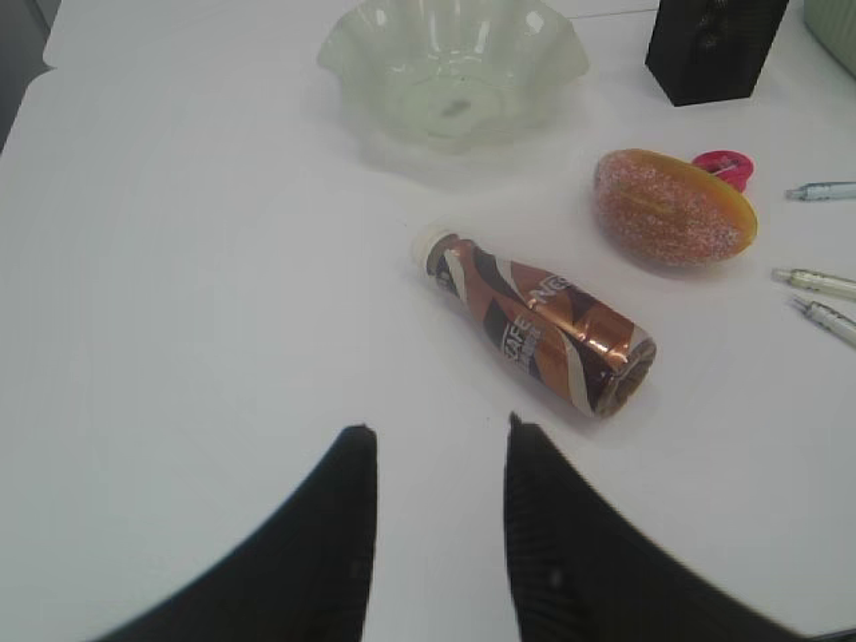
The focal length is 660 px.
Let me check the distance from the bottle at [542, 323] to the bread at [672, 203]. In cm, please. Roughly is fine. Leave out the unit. 13
